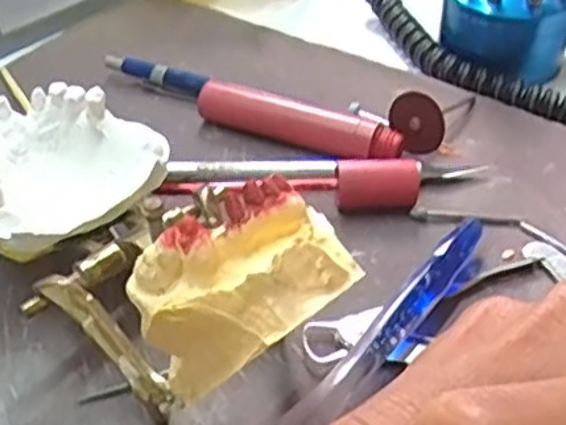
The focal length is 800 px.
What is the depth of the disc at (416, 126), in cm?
32.1
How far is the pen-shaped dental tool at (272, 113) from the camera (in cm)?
34.0
